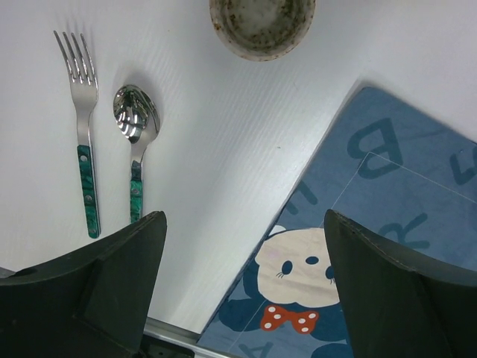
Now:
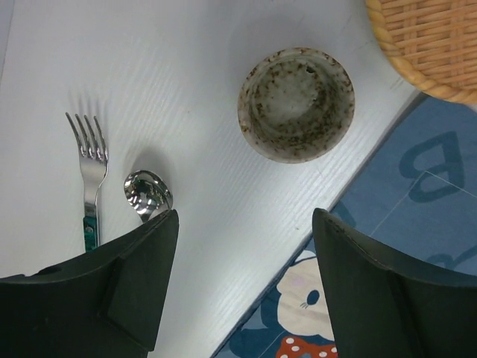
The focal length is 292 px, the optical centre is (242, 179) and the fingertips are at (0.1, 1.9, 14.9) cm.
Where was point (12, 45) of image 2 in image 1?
out of view
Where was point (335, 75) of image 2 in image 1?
out of view
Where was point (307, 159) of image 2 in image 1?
[277, 54]
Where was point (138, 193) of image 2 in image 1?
[125, 108]
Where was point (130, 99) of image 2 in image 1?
[114, 16]
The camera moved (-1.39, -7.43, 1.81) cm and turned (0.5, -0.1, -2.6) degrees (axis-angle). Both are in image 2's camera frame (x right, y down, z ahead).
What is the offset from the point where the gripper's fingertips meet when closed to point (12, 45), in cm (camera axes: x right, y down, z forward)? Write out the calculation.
In image 1: out of view, so can't triangulate
Depth ≈ 20.7 cm
Right of the camera ≈ -16.5 cm
Down from the camera ≈ -9.6 cm
From the fingertips = (right, down, depth) - fingertips = (-16.5, -9.6, 20.7) - (0.1, 1.9, 14.9) = (-16.6, -11.5, 5.8) cm
Would closing now pinch that exact spot? no
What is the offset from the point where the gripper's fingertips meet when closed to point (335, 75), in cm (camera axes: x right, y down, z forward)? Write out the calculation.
In image 1: out of view, so can't triangulate
Depth ≈ 18.1 cm
Right of the camera = (x - centre x) * depth / focal length = (335 - 242) * 18.1 / 292 = 5.8 cm
Down from the camera = (y - centre y) * depth / focal length = (75 - 179) * 18.1 / 292 = -6.4 cm
From the fingertips = (right, down, depth) - fingertips = (5.8, -6.4, 18.1) - (0.1, 1.9, 14.9) = (5.7, -8.3, 3.2) cm
Would closing now pinch that exact spot? no
